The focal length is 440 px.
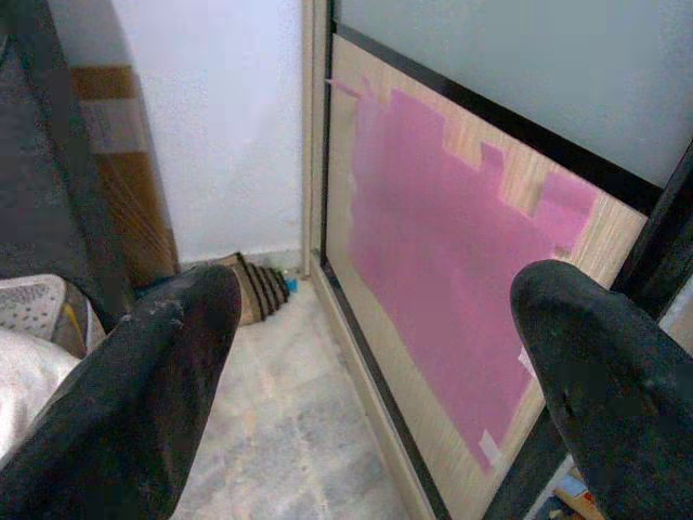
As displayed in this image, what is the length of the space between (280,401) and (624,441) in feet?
3.07

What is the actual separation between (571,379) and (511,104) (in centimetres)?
41.0

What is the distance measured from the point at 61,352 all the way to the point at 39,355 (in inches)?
0.84

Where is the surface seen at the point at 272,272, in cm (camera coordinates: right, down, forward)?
(-21.2, 3.4, 120.7)

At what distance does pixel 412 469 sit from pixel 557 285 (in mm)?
764

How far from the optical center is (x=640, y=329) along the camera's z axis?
6.7 centimetres

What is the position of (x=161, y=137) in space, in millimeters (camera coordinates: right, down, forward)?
(-426, -279, 994)

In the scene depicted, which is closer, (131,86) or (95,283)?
(95,283)

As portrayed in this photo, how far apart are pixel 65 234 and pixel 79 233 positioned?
0.02 m

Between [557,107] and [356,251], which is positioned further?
[356,251]

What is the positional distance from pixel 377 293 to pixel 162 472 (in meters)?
0.77

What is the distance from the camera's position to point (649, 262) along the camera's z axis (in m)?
0.31

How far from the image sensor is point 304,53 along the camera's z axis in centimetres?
98.1

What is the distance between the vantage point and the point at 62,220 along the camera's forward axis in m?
0.67

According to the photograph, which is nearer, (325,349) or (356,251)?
(356,251)

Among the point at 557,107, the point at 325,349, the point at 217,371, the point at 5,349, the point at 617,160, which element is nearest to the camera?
the point at 217,371

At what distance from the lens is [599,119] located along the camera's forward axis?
1.111ft

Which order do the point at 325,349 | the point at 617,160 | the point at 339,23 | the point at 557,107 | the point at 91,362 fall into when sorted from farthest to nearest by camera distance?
the point at 325,349
the point at 339,23
the point at 557,107
the point at 617,160
the point at 91,362

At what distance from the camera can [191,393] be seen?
72mm

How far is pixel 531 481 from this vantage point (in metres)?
0.47

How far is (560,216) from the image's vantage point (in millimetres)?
376

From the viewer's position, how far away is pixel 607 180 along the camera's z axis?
335 millimetres

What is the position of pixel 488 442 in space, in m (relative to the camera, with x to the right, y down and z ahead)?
(0.169, 0.222, 0.534)
